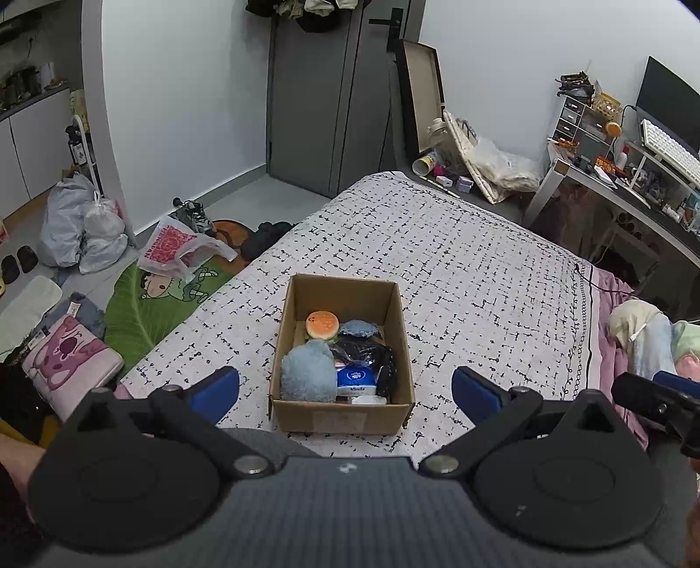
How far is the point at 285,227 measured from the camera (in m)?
1.399

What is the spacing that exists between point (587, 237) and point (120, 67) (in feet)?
6.092

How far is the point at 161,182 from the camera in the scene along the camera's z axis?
123.3cm

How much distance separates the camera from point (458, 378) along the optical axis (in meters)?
0.132

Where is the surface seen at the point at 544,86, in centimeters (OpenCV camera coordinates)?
(73.9, -77.3, 87.2)

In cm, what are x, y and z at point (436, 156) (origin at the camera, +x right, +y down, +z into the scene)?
(32.1, -48.8, 106.6)

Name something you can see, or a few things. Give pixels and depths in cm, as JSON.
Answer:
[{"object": "burger toy", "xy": [322, 324], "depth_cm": 47.7}, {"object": "bed", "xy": [481, 271], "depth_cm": 65.6}]

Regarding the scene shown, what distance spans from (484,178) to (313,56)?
102.3 cm

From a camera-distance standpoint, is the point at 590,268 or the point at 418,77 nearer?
the point at 590,268

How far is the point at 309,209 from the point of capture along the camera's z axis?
63.85 inches

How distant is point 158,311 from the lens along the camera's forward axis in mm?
1040

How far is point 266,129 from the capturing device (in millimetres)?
1659

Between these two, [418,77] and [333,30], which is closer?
[418,77]

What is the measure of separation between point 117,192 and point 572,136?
177.0cm

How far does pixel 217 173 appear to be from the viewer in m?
1.512

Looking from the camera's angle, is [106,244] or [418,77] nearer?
[418,77]

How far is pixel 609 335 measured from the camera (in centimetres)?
56.1

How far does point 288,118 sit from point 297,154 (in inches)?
8.59
